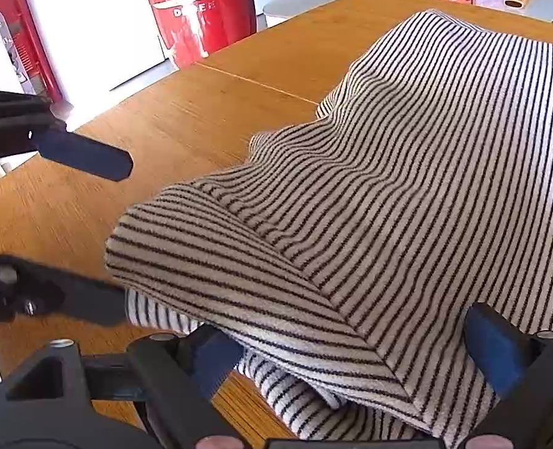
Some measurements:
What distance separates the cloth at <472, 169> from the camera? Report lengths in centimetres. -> approx. 20.0 centimetres
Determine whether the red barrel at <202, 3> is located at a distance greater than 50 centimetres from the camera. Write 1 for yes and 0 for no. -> 1
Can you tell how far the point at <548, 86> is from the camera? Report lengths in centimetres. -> approx. 22.0 centimetres
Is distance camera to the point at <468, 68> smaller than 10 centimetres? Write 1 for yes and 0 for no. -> 0
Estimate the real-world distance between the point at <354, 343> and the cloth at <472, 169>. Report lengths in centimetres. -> approx. 11.0 centimetres
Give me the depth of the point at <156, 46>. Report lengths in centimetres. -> approx. 186.3 centimetres
